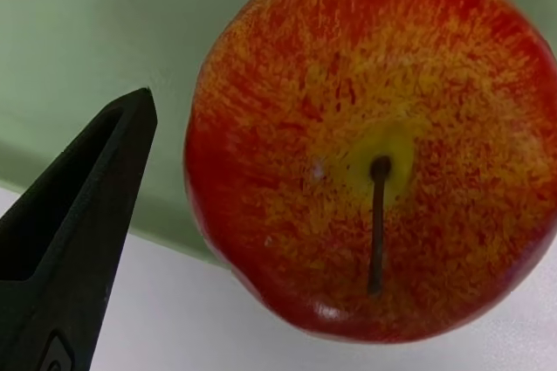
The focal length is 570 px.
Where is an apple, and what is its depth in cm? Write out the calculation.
Location: (379, 149)
Edges: (242, 8), (517, 283)
Size in pixels = sqrt((517 - 242)**2 + (283 - 8)**2) = 389 px
Physical size ~ 6.9 cm
Distance = focal length * physical size / size in pixels = 570 * 6.9 / 389 = 10.1 cm
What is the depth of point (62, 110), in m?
0.171
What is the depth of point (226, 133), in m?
0.095
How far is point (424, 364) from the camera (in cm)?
19.6
